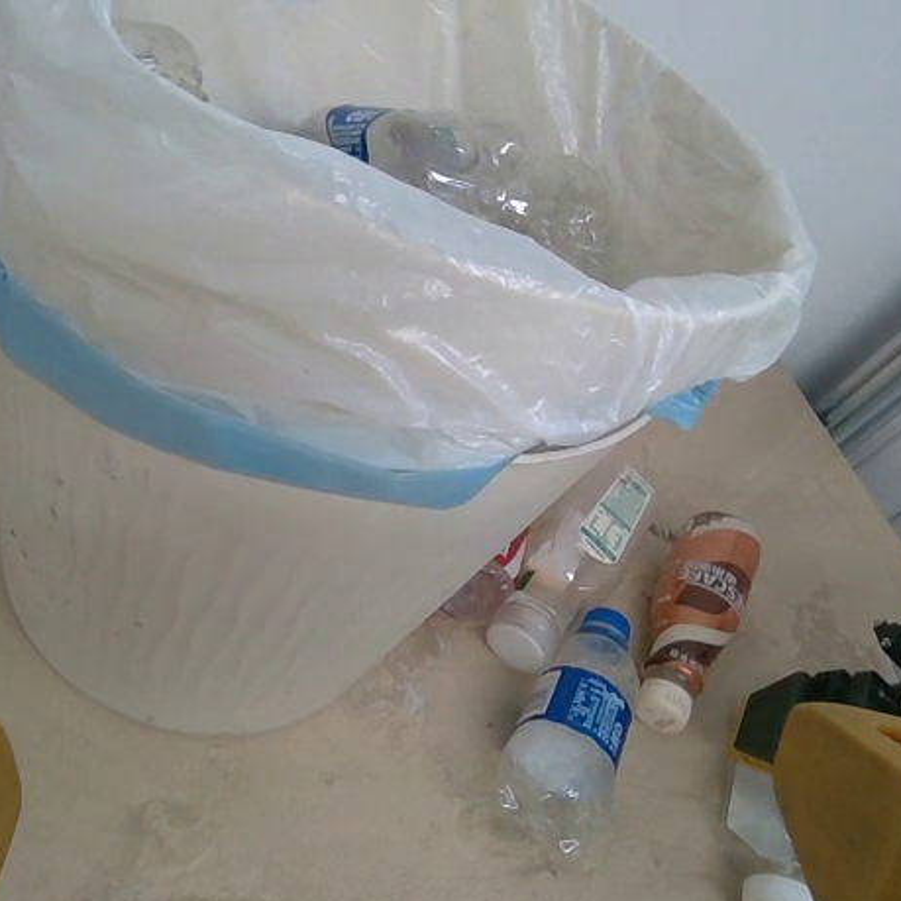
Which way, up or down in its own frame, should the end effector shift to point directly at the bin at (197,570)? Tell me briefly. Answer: Shift down.
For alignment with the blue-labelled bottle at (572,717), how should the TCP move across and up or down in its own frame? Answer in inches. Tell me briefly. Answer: Move 3.8 inches right and 8.6 inches down.
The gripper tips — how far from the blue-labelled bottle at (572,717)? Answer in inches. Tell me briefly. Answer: About 13.0 inches straight-line.
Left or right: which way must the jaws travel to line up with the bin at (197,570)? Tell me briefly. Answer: Should be left.
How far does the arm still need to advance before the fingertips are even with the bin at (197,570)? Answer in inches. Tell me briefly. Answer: 5.2 inches or so.
